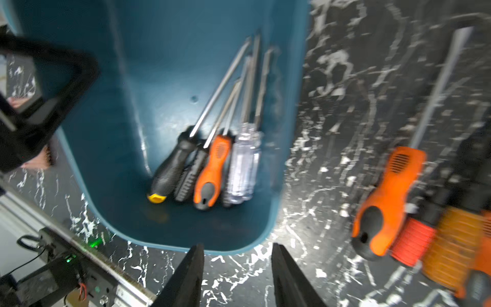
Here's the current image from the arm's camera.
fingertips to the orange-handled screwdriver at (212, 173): 0.103 metres.
